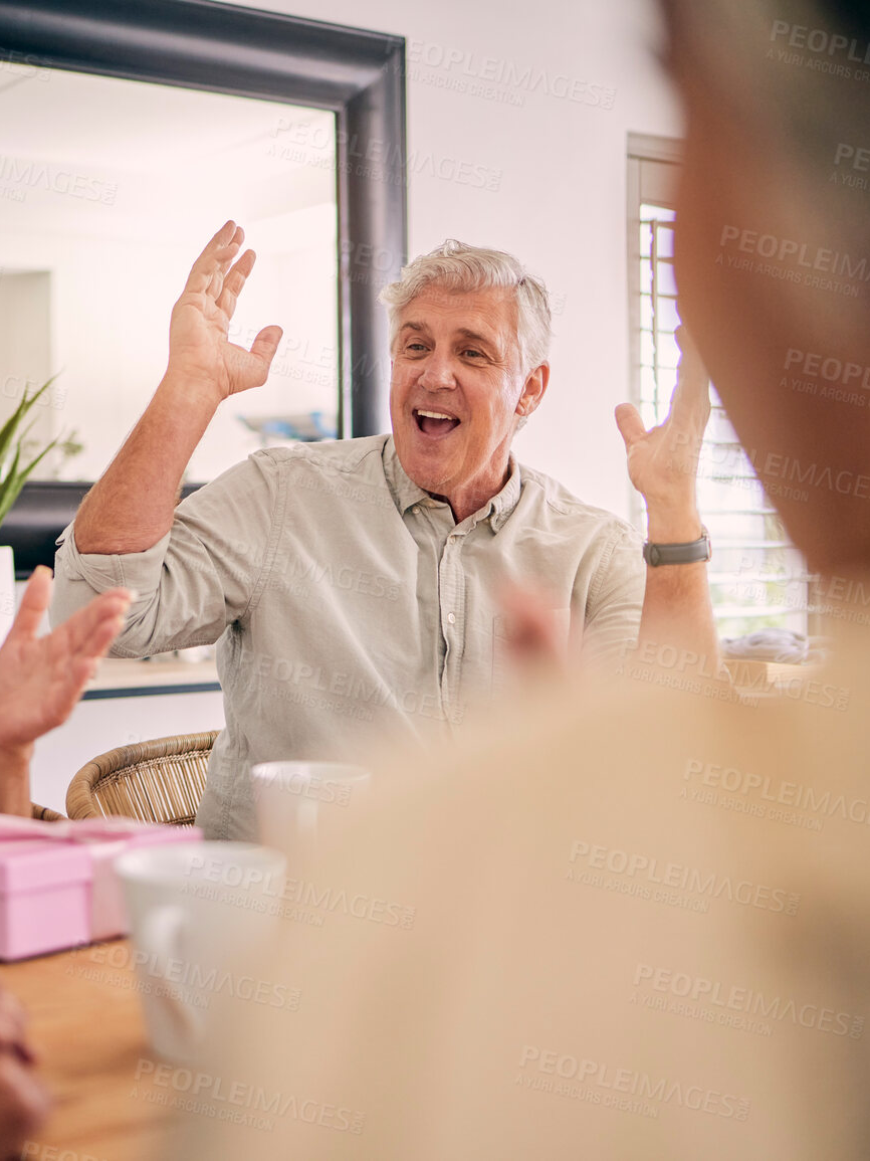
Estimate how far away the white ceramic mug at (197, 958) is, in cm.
57.3
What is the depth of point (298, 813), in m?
0.825
